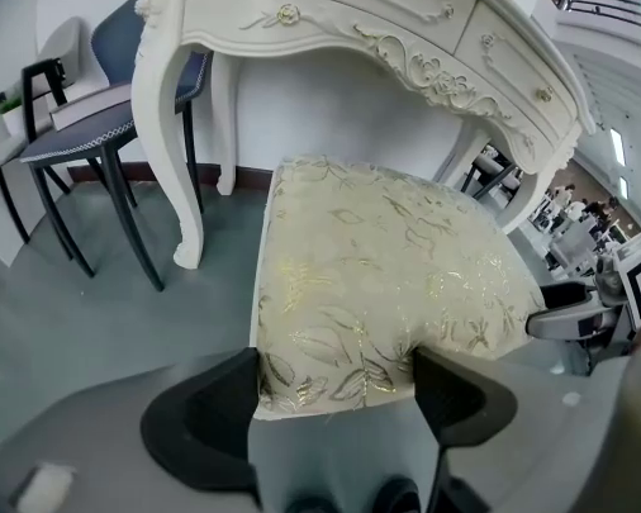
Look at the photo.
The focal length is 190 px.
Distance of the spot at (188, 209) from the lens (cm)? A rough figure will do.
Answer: Maybe 39 centimeters.
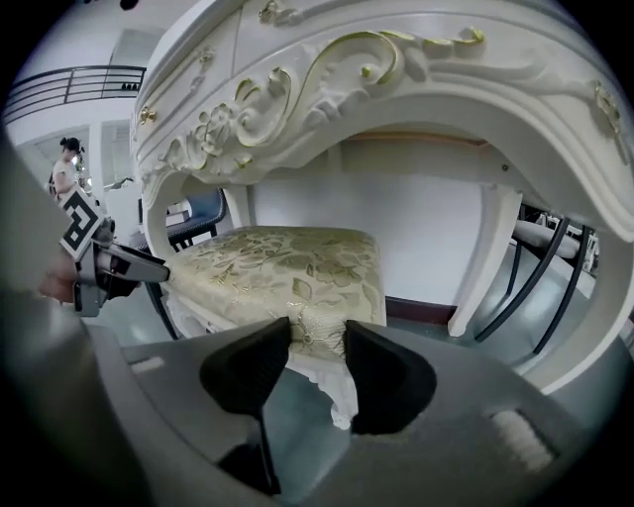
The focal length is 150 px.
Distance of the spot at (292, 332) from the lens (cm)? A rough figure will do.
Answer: Maybe 10 centimeters.
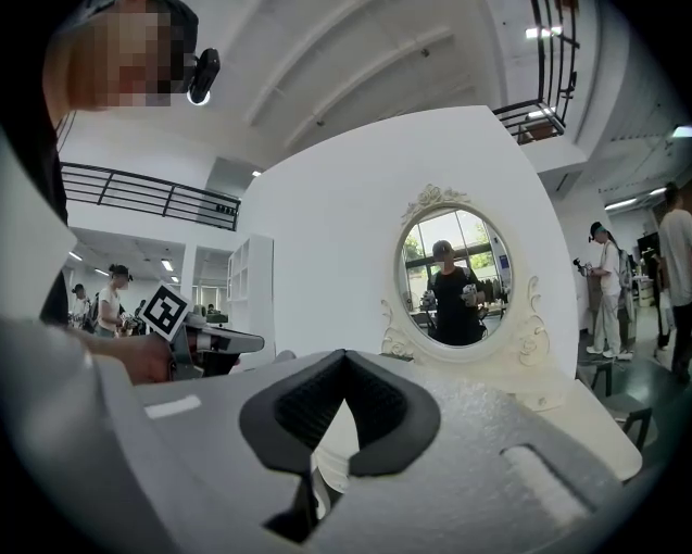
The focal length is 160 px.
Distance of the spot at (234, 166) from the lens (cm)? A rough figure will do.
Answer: Maybe 332 centimeters.
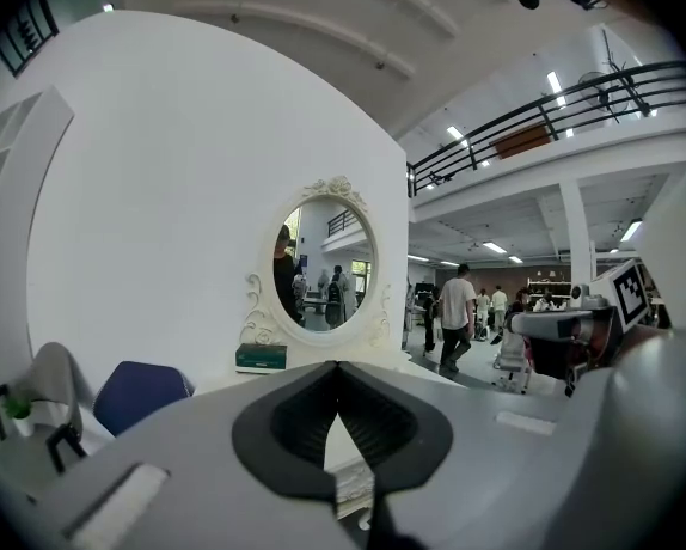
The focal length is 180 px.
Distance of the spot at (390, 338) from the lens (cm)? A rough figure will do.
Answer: Maybe 84 centimeters.
